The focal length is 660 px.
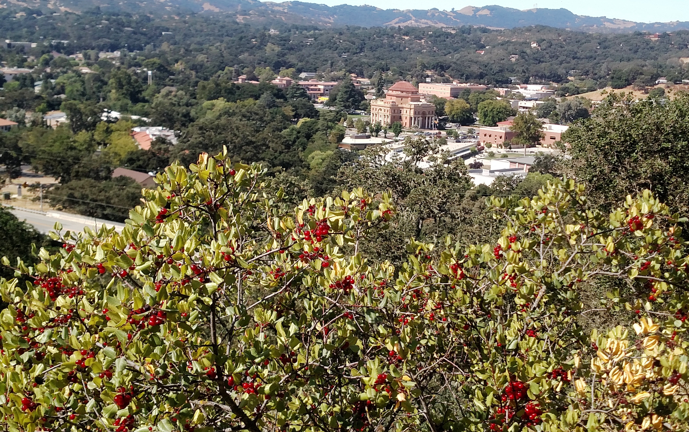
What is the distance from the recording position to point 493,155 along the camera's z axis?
2521 inches

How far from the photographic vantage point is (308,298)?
3489 millimetres

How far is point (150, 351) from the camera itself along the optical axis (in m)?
2.40

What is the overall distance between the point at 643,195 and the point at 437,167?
11.7m

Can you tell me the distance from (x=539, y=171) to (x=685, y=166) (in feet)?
114

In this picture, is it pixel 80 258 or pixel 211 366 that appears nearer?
pixel 211 366

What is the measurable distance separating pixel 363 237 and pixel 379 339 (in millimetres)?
829

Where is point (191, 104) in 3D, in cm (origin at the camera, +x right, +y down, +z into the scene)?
(-1826, -1329, 7894)

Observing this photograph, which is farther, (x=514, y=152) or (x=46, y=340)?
(x=514, y=152)

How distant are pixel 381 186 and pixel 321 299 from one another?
39.4ft

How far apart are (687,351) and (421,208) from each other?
1130cm

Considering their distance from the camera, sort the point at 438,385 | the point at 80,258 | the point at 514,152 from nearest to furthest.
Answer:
1. the point at 80,258
2. the point at 438,385
3. the point at 514,152

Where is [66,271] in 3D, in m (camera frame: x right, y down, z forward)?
(-1.30, 0.26, 3.09)

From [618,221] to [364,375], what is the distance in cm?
163

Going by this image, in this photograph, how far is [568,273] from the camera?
137 inches

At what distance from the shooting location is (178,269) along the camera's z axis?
2403mm

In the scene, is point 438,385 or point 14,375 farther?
point 438,385

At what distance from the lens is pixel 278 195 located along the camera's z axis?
3943mm

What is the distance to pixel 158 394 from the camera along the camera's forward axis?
260 centimetres

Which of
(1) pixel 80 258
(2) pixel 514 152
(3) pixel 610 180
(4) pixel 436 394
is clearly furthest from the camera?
(2) pixel 514 152

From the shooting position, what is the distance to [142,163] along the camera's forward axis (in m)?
46.1

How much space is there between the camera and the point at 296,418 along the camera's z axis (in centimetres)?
311

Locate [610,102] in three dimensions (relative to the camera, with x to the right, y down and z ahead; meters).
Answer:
(4.12, -1.76, 10.34)
